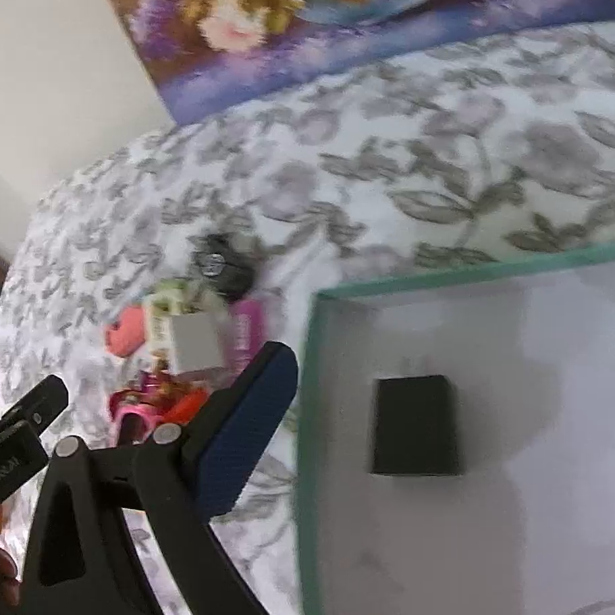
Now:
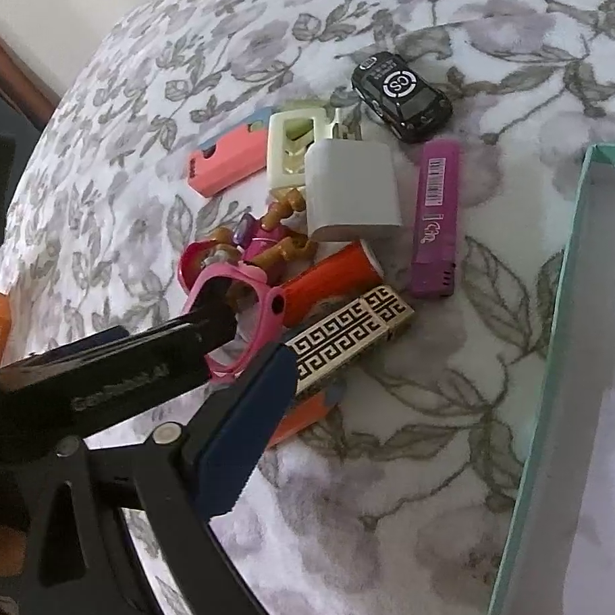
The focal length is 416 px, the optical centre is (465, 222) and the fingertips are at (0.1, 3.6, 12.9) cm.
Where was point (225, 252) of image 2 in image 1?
[134, 396]
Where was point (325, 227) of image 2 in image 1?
[180, 374]
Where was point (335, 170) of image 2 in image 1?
[177, 339]
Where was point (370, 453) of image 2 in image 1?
[237, 517]
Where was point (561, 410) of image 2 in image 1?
[334, 478]
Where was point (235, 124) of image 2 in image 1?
[130, 301]
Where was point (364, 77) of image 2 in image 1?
[197, 260]
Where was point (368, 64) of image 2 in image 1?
[200, 248]
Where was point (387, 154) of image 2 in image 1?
[209, 320]
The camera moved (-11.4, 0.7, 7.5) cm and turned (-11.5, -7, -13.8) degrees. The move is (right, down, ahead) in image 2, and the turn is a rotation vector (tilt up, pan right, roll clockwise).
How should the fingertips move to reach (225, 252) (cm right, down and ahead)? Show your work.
Same point in image 1: (134, 396)
Lens distortion: too large to triangulate
Depth ≈ 18.4 cm
Right of the camera ≈ -12.1 cm
Down from the camera ≈ 1.5 cm
From the fingertips = (right, down, depth) - fingertips = (-12.1, 1.5, 18.4) - (0.1, 3.6, 12.9) = (-12.2, -2.1, 5.5) cm
Is that point where the fingertips would close? no
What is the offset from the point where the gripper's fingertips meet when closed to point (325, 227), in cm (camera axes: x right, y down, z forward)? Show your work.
Same point in image 1: (180, 374)
Lens distortion: too large to triangulate
Depth ≈ 16.9 cm
Right of the camera ≈ -5.9 cm
Down from the camera ≈ 0.2 cm
From the fingertips = (right, down, depth) - fingertips = (-5.9, 0.2, 16.9) - (0.1, 3.6, 12.9) = (-6.0, -3.4, 4.0) cm
Is that point where the fingertips would close? no
